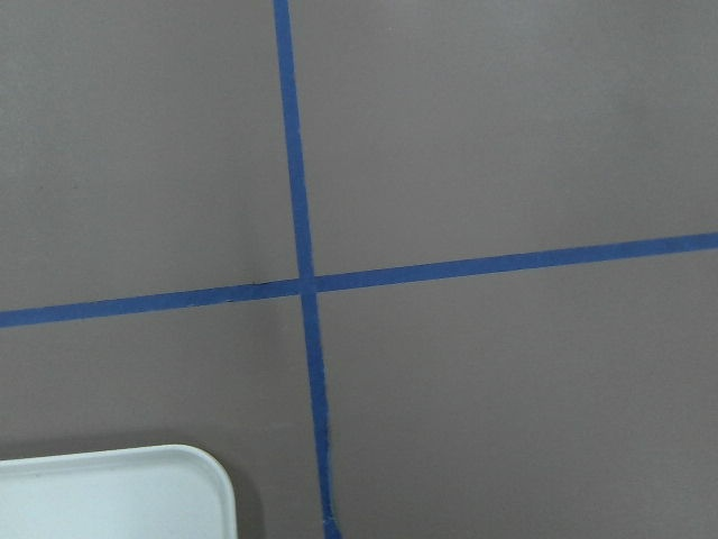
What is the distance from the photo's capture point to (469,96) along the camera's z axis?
33.6 cm

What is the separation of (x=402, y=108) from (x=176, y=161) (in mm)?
149

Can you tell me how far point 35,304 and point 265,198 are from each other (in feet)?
0.516

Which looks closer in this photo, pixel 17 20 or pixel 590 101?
pixel 590 101

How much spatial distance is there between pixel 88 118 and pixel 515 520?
1.190 ft

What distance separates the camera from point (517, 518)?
29.6 centimetres

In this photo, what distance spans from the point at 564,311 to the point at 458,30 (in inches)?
7.62

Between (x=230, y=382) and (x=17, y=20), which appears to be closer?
(x=230, y=382)

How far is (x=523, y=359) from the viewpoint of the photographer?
309 millimetres

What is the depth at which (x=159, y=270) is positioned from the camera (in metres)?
0.324

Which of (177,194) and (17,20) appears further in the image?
(17,20)

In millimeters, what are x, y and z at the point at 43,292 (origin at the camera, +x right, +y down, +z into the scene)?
(-197, 12, 325)

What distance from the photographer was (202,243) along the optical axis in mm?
326

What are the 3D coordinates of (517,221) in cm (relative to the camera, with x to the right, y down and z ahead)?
(9.8, -3.1, 32.2)

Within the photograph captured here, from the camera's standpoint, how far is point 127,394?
12.34 inches

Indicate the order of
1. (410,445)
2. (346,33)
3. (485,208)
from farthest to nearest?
(346,33)
(485,208)
(410,445)

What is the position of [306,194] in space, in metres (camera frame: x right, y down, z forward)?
(-0.033, -0.049, 0.329)

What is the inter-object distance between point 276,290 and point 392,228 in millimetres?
81

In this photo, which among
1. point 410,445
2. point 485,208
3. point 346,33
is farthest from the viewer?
point 346,33

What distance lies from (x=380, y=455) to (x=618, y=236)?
0.195 metres

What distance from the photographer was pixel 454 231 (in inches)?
12.69

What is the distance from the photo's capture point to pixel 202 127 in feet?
1.108

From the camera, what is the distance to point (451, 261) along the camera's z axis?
0.320 metres
